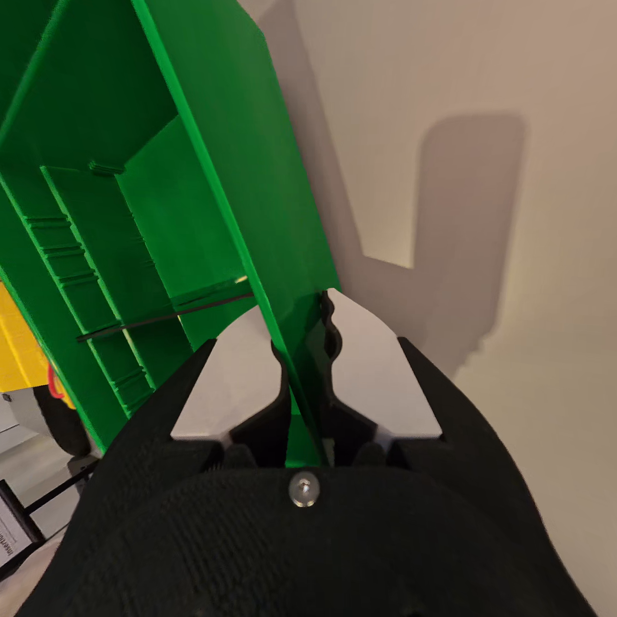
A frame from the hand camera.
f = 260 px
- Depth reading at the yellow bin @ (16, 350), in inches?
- Roughly 17.7 inches.
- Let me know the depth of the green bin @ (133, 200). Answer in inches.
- Roughly 8.4 inches.
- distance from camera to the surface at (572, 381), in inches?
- Roughly 5.7 inches.
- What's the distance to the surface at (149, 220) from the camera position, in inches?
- Roughly 8.4 inches.
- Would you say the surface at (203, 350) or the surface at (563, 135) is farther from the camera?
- The surface at (563, 135).
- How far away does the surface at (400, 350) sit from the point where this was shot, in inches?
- Roughly 3.5 inches.
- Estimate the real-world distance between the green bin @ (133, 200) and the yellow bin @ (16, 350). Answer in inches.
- Roughly 18.3 inches.
